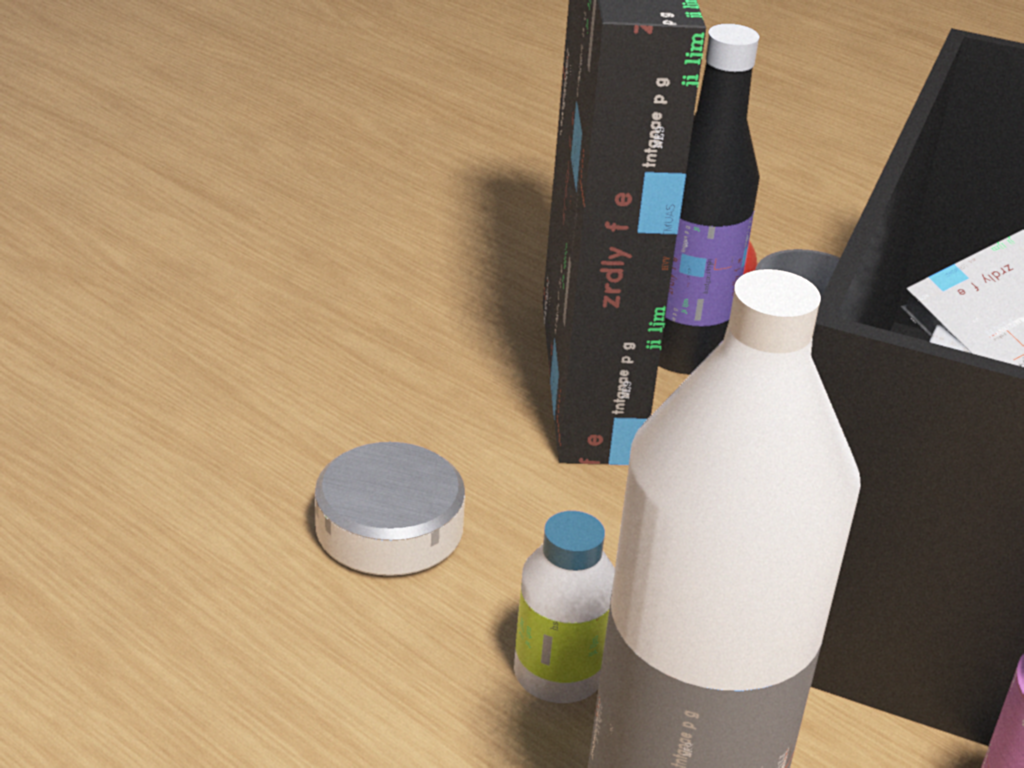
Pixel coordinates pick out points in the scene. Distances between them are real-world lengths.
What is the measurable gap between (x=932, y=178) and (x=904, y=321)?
114mm

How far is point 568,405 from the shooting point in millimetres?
935

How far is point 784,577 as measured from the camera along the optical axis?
57.5 centimetres

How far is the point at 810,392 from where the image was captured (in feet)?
1.843

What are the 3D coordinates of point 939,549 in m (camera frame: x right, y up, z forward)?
(0.204, -0.079, 0.744)

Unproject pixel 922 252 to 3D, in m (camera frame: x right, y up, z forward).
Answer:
(0.283, 0.091, 1.074)

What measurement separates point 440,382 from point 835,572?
1.524ft

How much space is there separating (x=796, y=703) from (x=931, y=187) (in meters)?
0.517

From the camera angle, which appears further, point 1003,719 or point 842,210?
point 842,210

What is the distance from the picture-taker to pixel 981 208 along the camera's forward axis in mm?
1040

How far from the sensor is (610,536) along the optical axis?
91.0 cm

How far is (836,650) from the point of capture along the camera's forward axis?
0.802 meters

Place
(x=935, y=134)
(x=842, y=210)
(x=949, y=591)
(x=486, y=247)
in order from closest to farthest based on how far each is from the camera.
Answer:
(x=949, y=591), (x=935, y=134), (x=486, y=247), (x=842, y=210)

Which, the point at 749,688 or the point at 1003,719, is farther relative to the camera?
the point at 1003,719

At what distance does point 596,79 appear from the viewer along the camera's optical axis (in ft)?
2.668

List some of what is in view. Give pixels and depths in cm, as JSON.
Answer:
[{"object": "bottle", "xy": [564, 610], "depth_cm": 76.5}]

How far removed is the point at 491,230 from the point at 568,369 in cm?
29.2

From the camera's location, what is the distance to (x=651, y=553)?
589 millimetres
